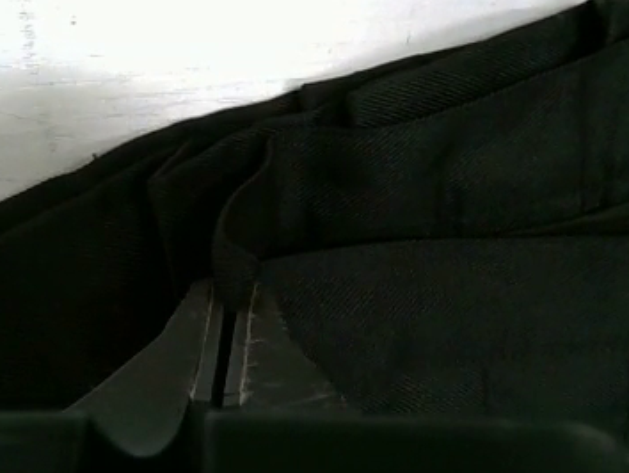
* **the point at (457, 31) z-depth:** 178mm
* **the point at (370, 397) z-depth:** 176mm
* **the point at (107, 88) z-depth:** 151mm
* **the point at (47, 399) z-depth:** 156mm
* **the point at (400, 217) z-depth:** 175mm
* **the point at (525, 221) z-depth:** 189mm
